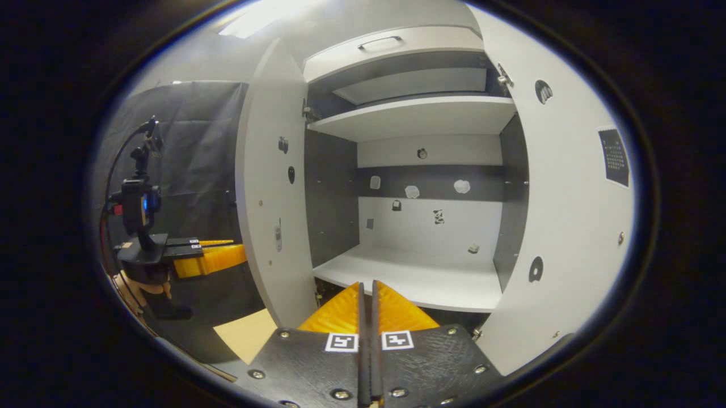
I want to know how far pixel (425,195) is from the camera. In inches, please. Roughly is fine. About 23 in.
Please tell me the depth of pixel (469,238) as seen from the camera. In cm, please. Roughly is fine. About 51 cm.
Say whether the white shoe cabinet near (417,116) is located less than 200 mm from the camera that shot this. No.
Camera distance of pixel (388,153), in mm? About 625 mm.
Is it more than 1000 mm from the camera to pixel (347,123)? No.
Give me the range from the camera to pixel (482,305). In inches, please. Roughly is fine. About 11 in.
